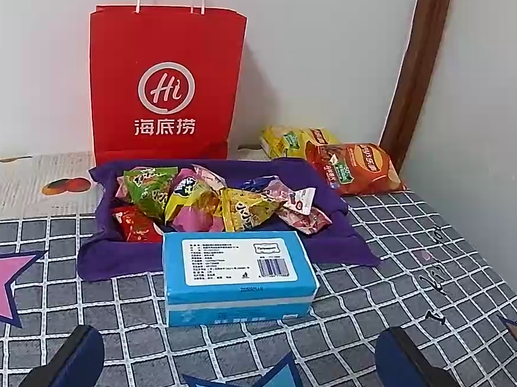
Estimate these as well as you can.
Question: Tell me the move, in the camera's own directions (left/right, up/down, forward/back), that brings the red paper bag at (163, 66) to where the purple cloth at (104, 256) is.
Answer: Left by 4.5 cm, then down by 26.8 cm, then back by 8.0 cm

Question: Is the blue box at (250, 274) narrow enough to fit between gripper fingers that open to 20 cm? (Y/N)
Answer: Y

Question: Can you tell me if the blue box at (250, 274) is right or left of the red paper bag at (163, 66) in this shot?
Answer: Right

